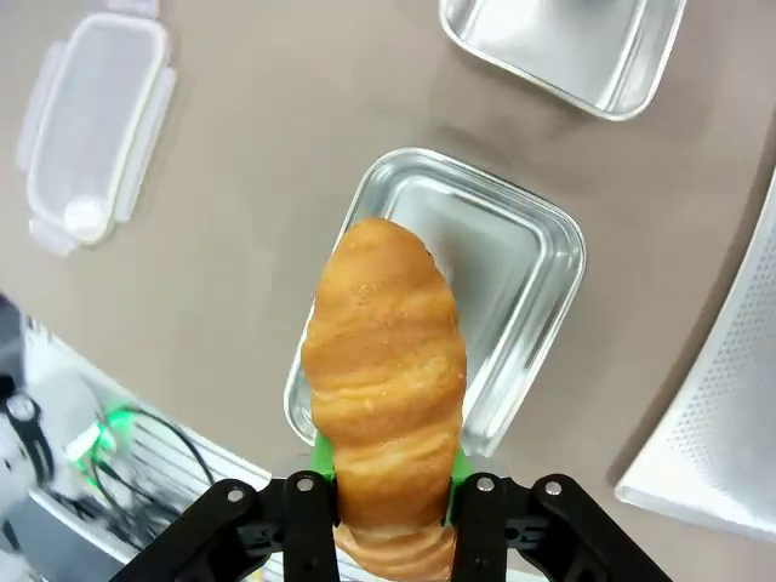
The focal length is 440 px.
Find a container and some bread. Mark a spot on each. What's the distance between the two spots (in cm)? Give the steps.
Container: at (507, 249), depth: about 26.9 cm
Bread: at (383, 351), depth: about 10.5 cm
Gap in the image plane: about 8.8 cm
Depth gap = 26.9 - 10.5 = 16.4 cm
Total distance = sqrt(gap in the image plane^2 + depth gap^2) = sqrt(8.8^2 + 16.4^2) = 18.6 cm
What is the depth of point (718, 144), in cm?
23.4
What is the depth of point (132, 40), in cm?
27.0
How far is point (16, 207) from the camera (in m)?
0.32
